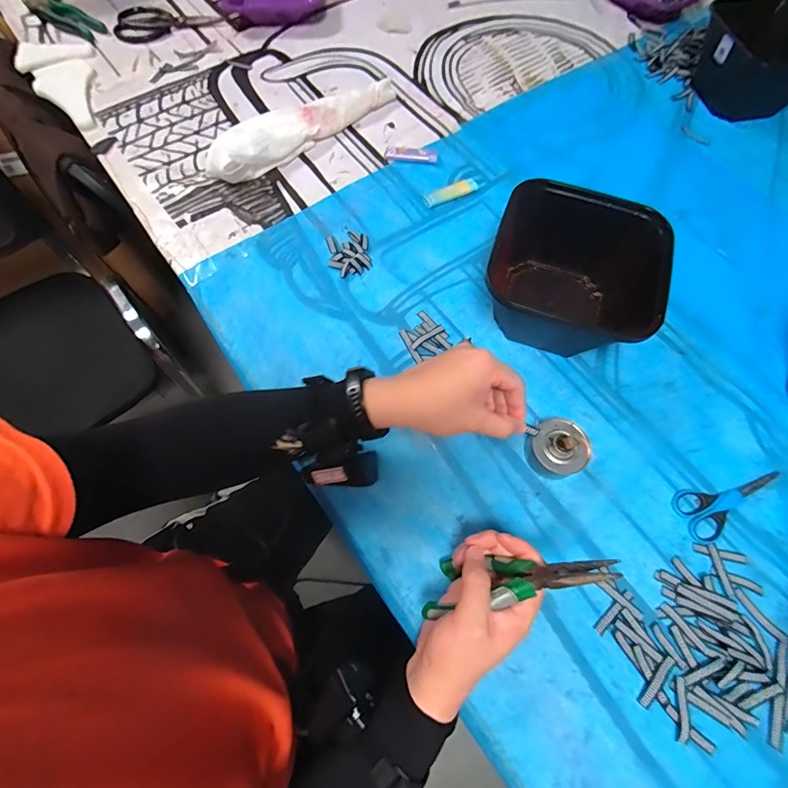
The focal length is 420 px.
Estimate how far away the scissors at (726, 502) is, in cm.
45.1
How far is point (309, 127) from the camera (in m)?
0.616
